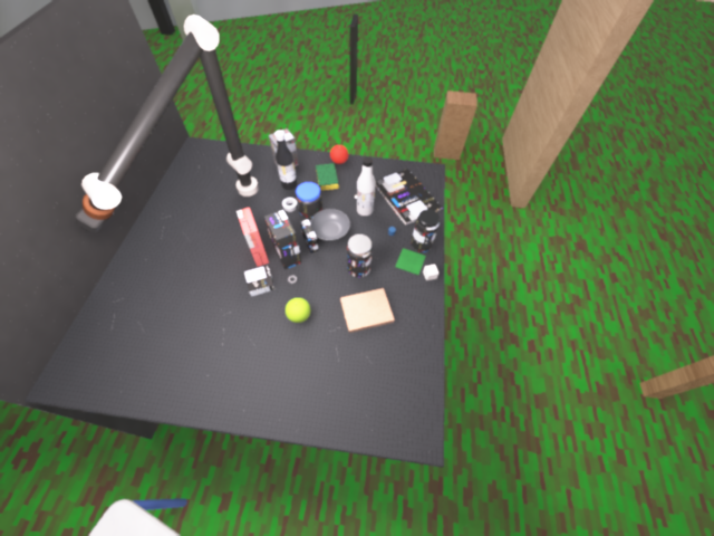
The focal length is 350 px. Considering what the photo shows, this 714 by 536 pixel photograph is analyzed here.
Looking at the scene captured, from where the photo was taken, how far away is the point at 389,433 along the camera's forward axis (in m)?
0.896

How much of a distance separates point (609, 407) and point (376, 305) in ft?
4.455

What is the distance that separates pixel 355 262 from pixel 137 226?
801mm

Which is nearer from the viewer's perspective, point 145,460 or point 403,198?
point 403,198

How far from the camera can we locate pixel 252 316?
1063 mm

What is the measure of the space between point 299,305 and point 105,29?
988mm

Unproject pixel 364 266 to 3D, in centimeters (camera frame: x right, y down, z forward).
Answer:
(2.3, -0.5, 108.8)

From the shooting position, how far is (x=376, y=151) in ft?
8.407

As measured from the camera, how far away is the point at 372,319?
104.3 cm

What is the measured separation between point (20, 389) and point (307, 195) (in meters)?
0.945

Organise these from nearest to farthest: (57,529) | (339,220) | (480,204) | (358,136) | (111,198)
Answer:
(111,198), (339,220), (57,529), (480,204), (358,136)

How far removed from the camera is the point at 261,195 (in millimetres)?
1330

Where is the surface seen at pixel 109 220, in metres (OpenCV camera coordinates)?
(-0.800, -0.153, 1.134)

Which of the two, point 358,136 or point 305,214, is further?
point 358,136

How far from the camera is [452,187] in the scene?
2381 mm

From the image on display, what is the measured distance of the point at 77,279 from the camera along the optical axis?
1.039m

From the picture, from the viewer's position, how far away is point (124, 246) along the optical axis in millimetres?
1194
